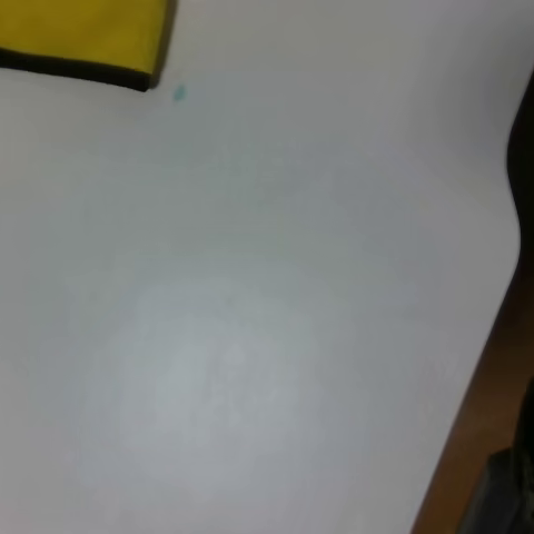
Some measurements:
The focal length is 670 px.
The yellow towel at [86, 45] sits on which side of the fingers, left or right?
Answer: left
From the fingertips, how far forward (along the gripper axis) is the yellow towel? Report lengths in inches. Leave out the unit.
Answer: 11.8
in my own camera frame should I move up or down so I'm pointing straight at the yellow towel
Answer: up
